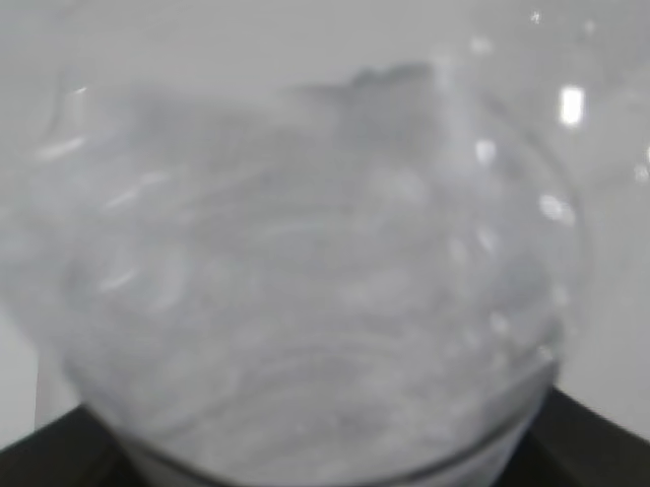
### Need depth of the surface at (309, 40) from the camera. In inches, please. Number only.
13.0

